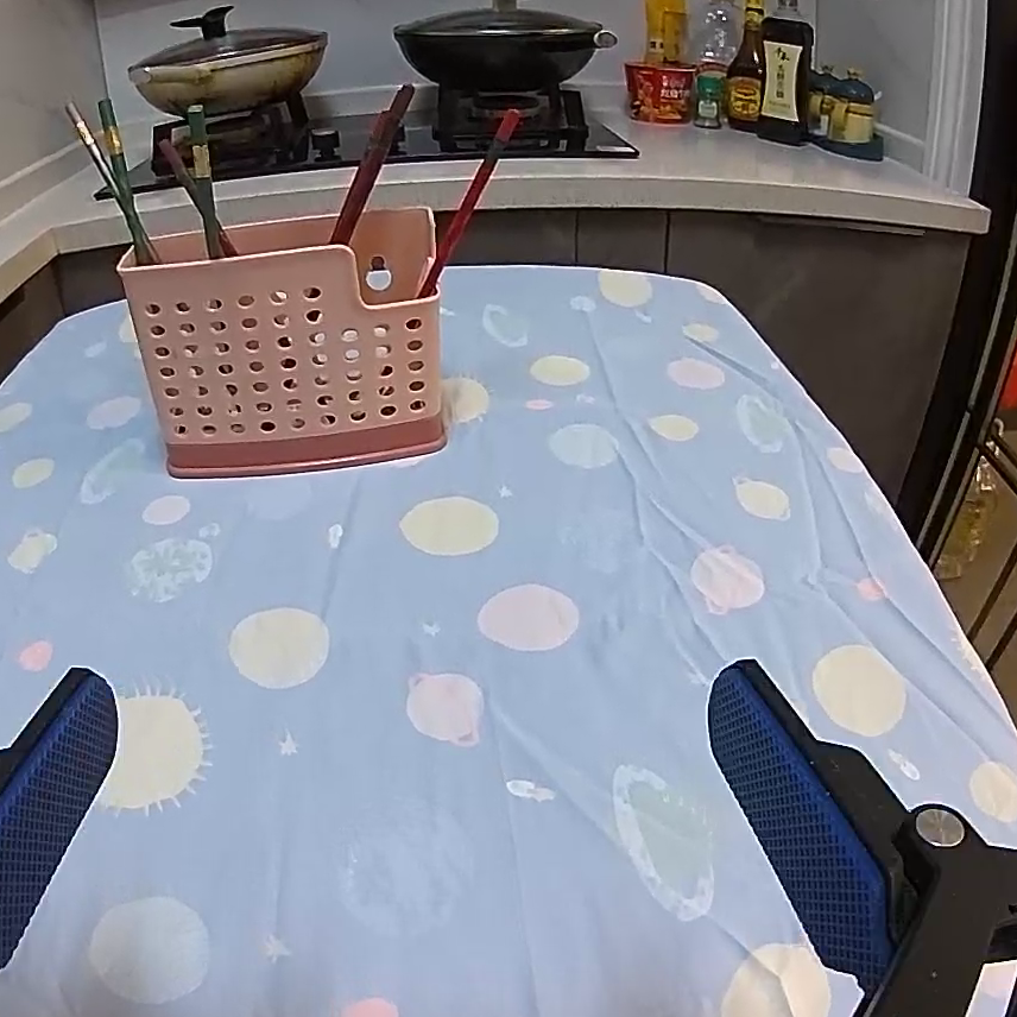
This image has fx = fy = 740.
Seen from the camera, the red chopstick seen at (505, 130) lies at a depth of 39.7 centimeters.
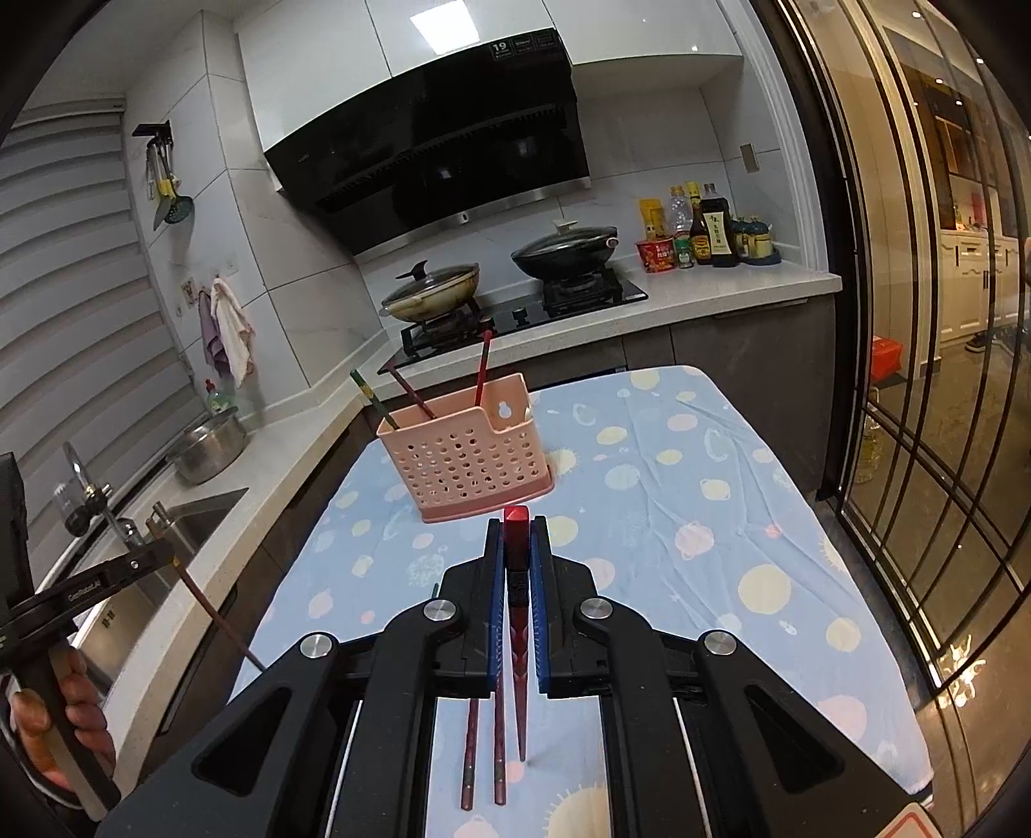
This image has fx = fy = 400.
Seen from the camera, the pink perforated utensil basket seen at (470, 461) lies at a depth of 48.1 centimeters.
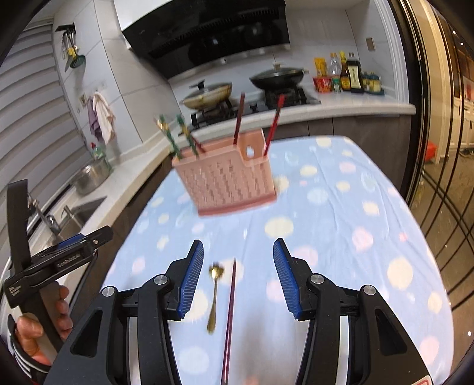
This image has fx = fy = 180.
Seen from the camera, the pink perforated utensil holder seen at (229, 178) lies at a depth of 35.4 centimeters.
